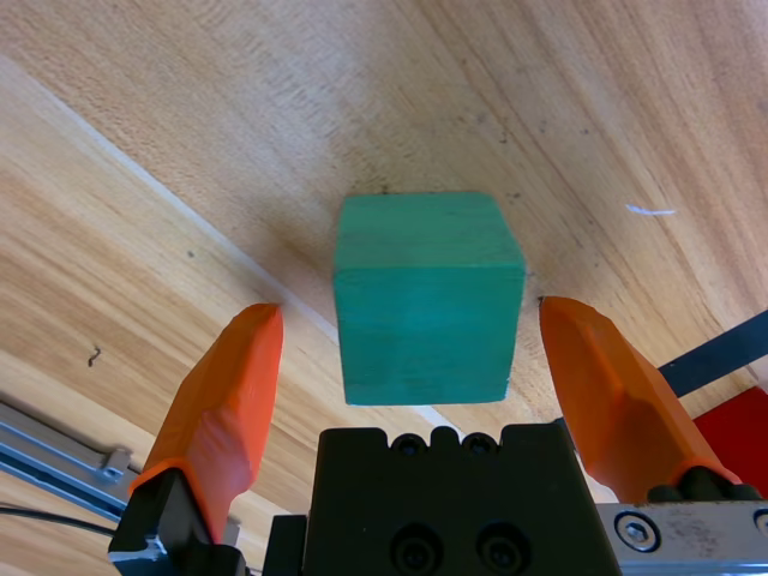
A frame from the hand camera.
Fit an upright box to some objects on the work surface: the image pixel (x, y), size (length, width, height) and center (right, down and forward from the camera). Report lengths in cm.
1. green wooden block: [429, 287]; [3.9, 3.9, 4.1]; [1.0, 0.0, 12.3] cm

